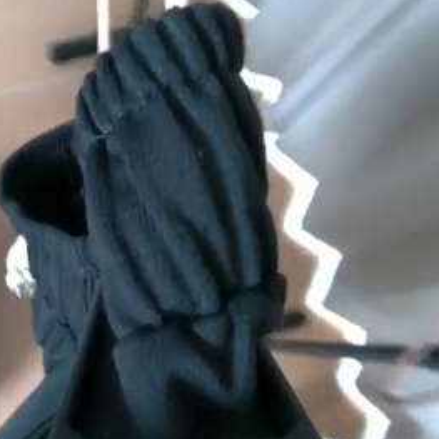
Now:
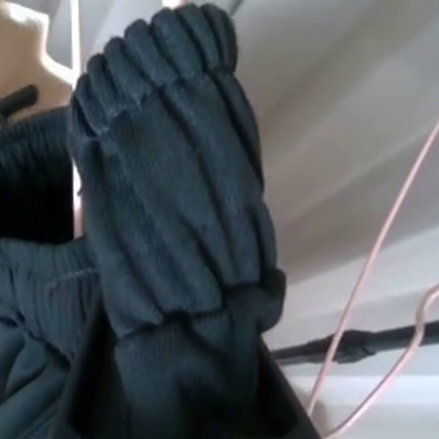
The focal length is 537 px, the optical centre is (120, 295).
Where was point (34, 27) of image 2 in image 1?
out of view
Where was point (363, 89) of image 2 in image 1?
out of view
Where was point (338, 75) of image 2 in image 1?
out of view
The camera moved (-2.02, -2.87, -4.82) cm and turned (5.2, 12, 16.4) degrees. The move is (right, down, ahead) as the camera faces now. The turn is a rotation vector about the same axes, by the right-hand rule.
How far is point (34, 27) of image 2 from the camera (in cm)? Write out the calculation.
Match in image 1: out of view, so can't triangulate
Depth ≈ 148.4 cm
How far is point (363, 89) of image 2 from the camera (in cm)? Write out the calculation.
Match in image 1: out of view, so can't triangulate
Depth ≈ 74.0 cm
